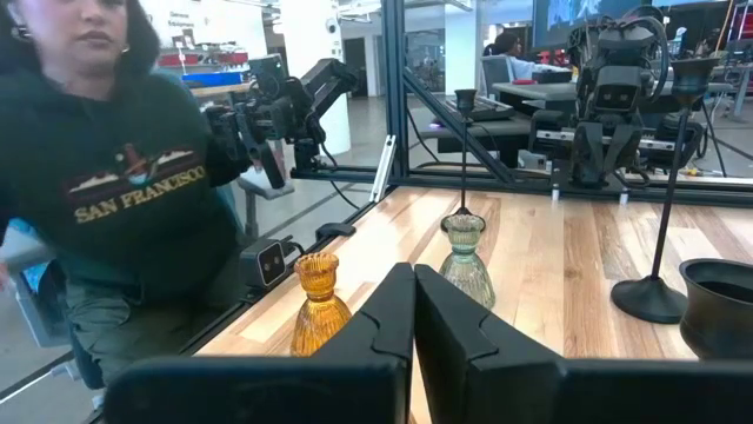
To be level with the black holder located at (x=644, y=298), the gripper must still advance 234 millimeters.
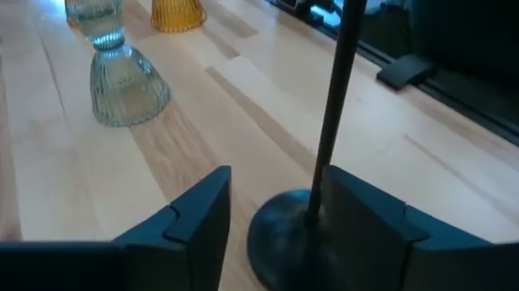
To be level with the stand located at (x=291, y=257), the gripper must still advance 40 millimeters.
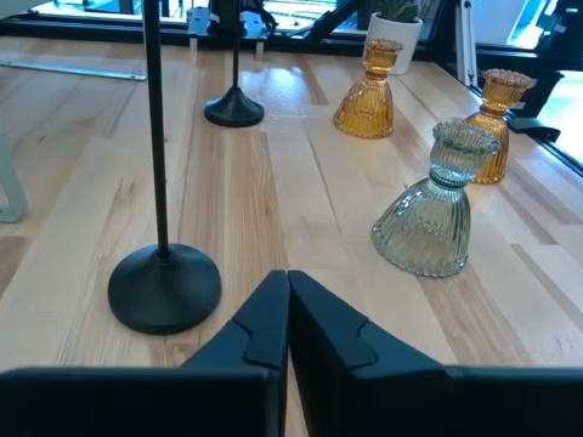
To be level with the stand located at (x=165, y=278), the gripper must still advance 115 millimeters.
